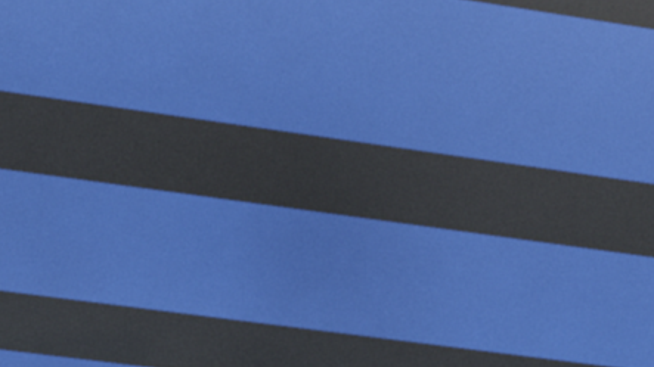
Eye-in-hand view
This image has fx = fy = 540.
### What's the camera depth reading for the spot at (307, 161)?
0.133 metres

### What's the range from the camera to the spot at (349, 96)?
0.128 metres

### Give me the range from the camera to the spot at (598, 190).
0.142 metres

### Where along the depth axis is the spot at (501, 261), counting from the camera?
0.148 metres

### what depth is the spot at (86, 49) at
0.119 metres

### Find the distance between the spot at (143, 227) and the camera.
0.136 metres

